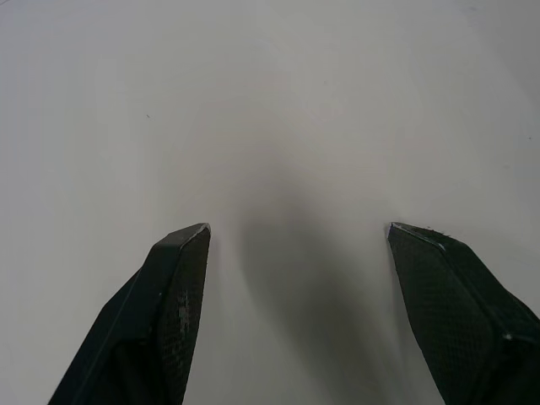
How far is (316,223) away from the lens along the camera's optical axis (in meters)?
0.109

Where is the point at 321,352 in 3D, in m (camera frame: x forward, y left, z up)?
(0.097, -0.015, -0.044)

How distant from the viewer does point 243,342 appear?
10.2 centimetres

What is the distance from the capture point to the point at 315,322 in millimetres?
100

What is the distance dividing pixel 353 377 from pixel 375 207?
5.1 centimetres

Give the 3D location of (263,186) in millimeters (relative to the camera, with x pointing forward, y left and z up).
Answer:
(117, 3, 6)

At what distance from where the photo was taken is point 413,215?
0.103m

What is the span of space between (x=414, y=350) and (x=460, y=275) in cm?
3.8

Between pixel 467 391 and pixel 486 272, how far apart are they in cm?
2.3

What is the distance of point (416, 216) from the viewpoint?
10.3cm

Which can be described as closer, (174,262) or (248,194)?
(174,262)

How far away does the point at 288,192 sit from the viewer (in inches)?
4.49

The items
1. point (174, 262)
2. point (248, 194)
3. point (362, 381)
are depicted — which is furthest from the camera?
point (248, 194)

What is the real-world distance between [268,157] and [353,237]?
0.135ft

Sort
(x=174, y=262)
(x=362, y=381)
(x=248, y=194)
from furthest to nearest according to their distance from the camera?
(x=248, y=194) → (x=362, y=381) → (x=174, y=262)

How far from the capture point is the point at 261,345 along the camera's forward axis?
0.332 feet

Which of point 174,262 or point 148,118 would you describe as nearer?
point 174,262

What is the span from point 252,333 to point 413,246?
0.178 ft

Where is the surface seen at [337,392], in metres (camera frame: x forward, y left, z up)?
(0.093, -0.019, -0.054)

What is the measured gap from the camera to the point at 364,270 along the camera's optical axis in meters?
0.102

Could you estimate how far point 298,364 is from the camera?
97 mm
